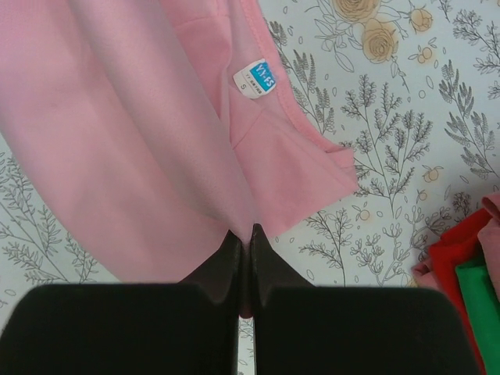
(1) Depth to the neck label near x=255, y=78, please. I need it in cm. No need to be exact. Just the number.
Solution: 23
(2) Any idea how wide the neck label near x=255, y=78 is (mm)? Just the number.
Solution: 28
